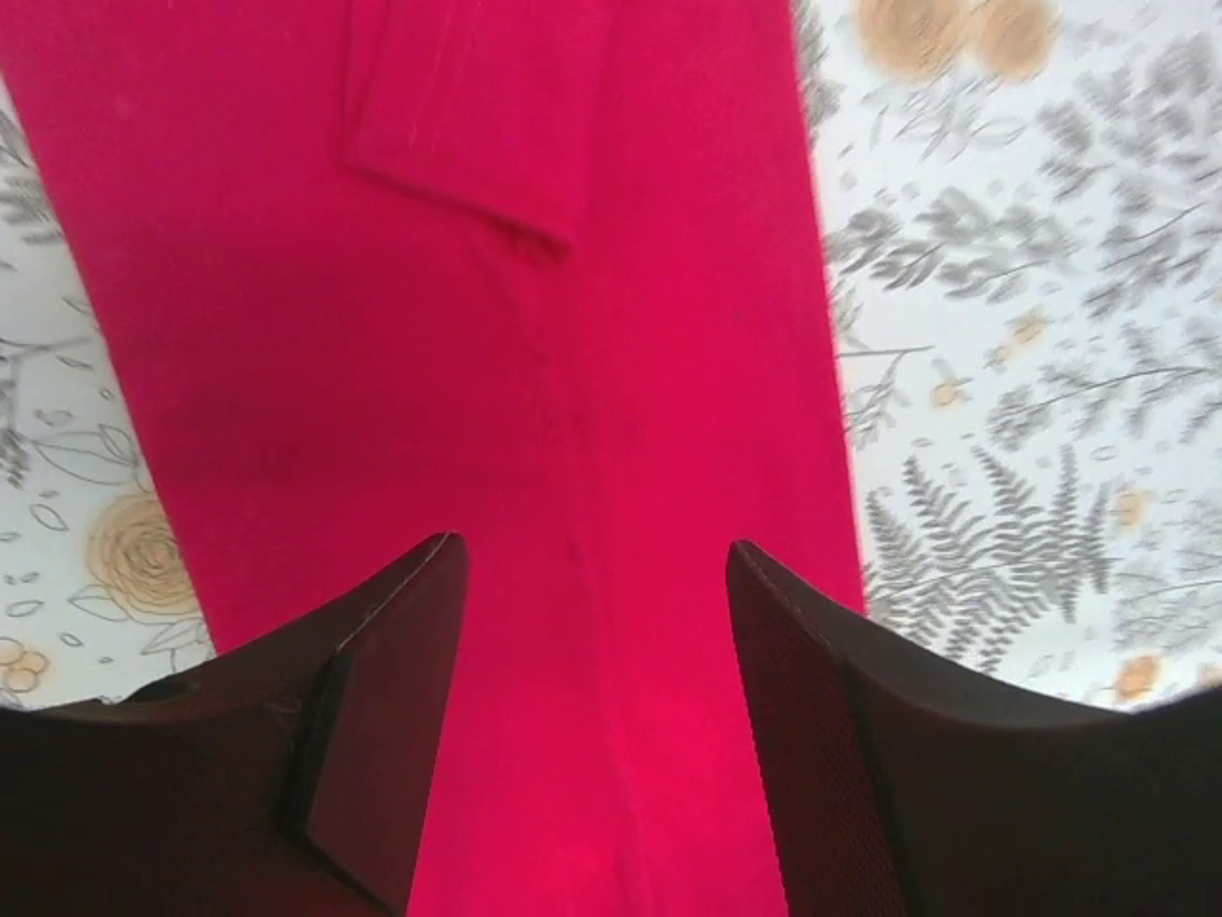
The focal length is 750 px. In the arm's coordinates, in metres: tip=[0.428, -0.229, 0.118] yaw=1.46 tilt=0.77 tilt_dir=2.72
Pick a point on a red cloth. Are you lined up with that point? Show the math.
Red cloth: pixel (464, 266)
Going straight down, the gripper lands at: (512, 484)
Gap right in the picture ≈ -0.013 m
Gap up in the picture ≈ 0.065 m
Picture right, in the arm's axes = (cos(yaw), sin(yaw)) = (cos(1.46), sin(1.46)) = (0.111, 0.994)
Picture up, in the arm's axes = (-sin(yaw), cos(yaw)) = (-0.994, 0.111)
Move = gap right × picture right + gap up × picture up = -0.013 × (0.111, 0.994) + 0.065 × (-0.994, 0.111) = (-0.066, -0.006) m
Goal = tip + move = (0.428, -0.229) + (-0.066, -0.006) = (0.362, -0.235) m
Length of the move = √((-0.066)² + (-0.006)²) = 0.066 m
Lined up (within 0.02 m)? 0.066 ≥ 0.02, so no
